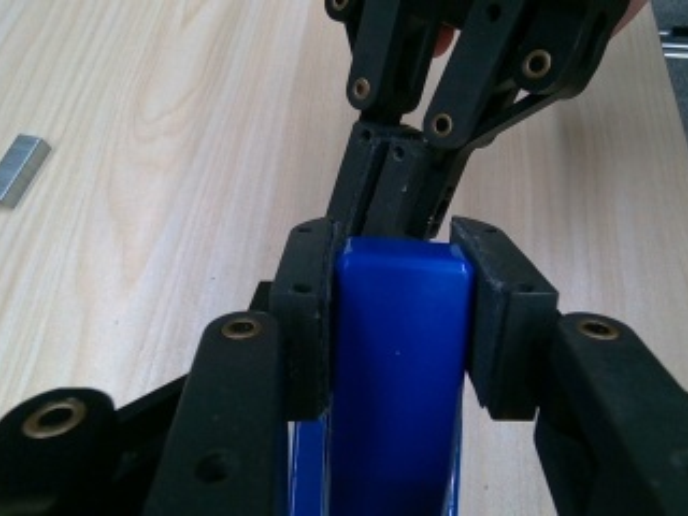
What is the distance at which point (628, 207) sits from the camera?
19.6 centimetres

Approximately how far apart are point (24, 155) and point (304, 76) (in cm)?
13.8

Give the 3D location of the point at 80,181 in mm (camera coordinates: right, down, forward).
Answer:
(-123, -36, 222)

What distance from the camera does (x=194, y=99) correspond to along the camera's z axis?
9.44 inches

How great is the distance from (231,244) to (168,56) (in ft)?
0.41

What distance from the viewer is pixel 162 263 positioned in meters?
0.20

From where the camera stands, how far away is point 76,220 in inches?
8.38

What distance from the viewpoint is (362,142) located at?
0.382 feet

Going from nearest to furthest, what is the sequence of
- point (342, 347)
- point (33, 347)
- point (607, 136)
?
point (342, 347) → point (33, 347) → point (607, 136)

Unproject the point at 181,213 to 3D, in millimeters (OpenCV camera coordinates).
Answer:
(-72, -20, 210)

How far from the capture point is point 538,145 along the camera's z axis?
0.21 meters

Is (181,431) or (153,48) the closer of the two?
(181,431)

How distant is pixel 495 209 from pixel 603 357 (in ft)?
0.47

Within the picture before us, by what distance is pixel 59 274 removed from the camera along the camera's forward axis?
0.661 ft

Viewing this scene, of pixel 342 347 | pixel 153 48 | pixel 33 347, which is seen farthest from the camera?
pixel 153 48

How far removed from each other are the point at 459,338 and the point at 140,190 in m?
0.18

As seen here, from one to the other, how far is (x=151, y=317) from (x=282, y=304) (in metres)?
0.13

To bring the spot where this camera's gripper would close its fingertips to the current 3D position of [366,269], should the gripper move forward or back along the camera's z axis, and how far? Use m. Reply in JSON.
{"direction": "back", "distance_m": 0.032}

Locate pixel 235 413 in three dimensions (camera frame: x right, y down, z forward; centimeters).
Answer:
(-1.3, 1.9, 5.7)

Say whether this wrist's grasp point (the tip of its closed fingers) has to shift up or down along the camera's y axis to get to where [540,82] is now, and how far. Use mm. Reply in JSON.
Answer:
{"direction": "up", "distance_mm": 36}

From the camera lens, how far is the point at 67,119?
240 mm

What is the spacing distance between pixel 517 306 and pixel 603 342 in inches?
0.52

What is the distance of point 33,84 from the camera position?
25.3cm

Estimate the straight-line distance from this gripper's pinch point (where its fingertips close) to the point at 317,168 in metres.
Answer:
0.12

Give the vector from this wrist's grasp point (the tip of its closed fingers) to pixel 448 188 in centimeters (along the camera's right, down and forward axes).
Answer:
(1.2, -2.0, 0.6)

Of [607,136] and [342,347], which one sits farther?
[607,136]
